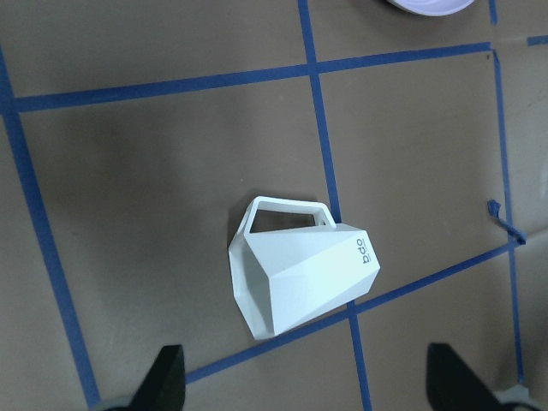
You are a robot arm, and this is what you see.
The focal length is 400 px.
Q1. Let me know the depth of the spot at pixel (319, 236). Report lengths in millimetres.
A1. around 302 mm

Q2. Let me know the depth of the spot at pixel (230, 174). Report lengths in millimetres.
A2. around 310 mm

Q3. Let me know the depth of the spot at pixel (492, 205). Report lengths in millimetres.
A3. around 501 mm

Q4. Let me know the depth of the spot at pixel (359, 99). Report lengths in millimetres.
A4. around 375 mm

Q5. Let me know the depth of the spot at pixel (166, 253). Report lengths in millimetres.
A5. around 288 mm

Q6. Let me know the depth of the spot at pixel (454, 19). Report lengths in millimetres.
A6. around 442 mm

